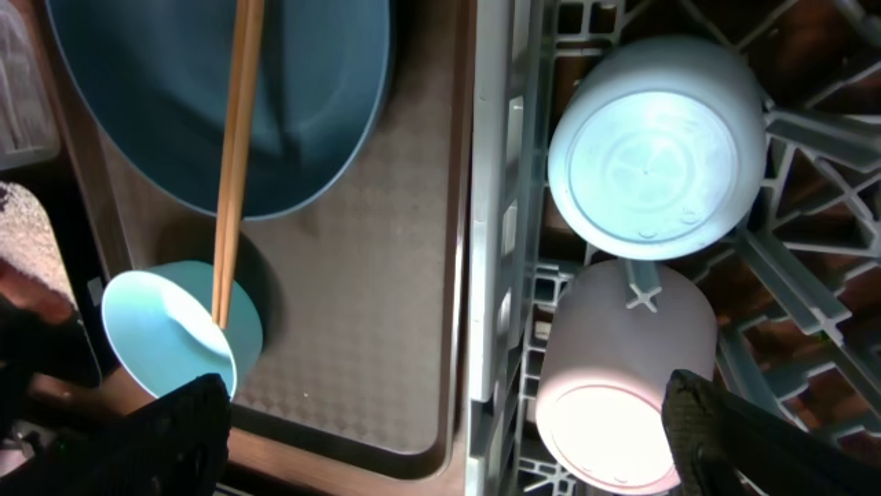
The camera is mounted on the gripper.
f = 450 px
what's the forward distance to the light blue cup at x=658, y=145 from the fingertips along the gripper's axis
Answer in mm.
approx. 51 millimeters
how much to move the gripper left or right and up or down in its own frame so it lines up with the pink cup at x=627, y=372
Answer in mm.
right by 67 millimeters, then down by 34 millimeters
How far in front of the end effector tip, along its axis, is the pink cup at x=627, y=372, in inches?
approx. 2.0 inches
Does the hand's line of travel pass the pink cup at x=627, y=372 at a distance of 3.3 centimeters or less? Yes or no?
no
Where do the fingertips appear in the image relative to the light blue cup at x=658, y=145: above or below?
below
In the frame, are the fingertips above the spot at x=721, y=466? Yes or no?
yes
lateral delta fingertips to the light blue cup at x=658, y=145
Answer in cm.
right by 6.1 centimeters
